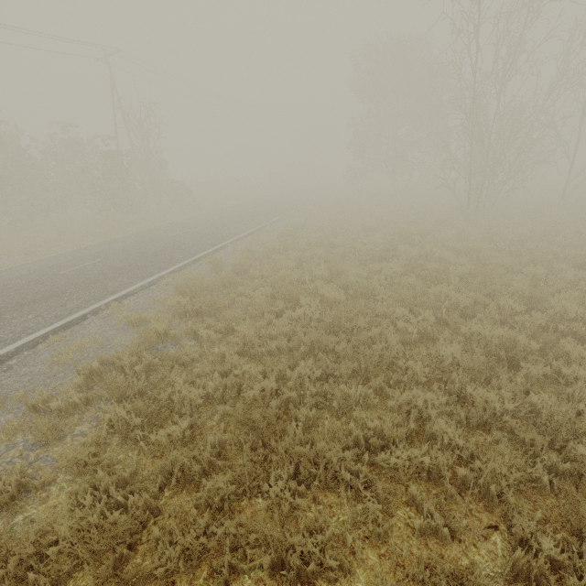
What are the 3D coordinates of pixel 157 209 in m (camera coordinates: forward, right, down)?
(26.19, -12.15, -7.49)

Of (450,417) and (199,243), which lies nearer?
(450,417)

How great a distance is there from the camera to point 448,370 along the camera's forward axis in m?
5.14

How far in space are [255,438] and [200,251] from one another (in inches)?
405

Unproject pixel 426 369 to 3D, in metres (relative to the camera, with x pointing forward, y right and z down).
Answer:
(4.88, 2.22, 1.27)

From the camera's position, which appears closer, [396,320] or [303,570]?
[303,570]

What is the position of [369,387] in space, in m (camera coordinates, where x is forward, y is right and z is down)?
(5.03, 1.31, 1.63)

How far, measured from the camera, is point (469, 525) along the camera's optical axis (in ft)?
10.6

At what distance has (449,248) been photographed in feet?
38.3

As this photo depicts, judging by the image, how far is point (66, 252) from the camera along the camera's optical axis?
13.9 m

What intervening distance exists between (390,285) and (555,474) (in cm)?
626

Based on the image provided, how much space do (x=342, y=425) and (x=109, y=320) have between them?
6588mm

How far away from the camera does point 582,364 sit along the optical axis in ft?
16.6

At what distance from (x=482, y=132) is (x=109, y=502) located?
69.6ft

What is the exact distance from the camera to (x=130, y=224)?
63.9 ft

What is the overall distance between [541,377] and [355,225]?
1145 cm

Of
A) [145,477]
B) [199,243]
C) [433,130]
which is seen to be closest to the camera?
[145,477]

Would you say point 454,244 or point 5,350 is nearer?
point 5,350

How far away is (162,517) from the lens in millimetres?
3465

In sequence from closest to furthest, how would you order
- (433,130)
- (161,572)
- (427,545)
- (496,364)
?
(161,572)
(427,545)
(496,364)
(433,130)

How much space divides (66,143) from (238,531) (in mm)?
29924

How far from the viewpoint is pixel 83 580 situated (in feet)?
9.71
